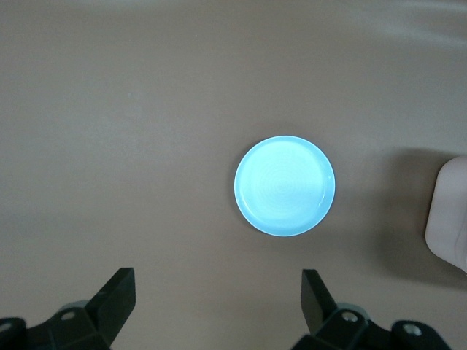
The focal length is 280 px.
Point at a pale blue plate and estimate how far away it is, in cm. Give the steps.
Pixel: (284, 186)
Edge pixels: (234, 185), (334, 185)
Size in pixels = 334 - 234 = 100 px
Actual size: about 18.5 cm
Distance = focal length * actual size / size in pixels = 280 * 18.5 / 100 = 51.8 cm
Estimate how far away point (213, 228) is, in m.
0.54
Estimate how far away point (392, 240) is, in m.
0.55
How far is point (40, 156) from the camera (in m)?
0.53
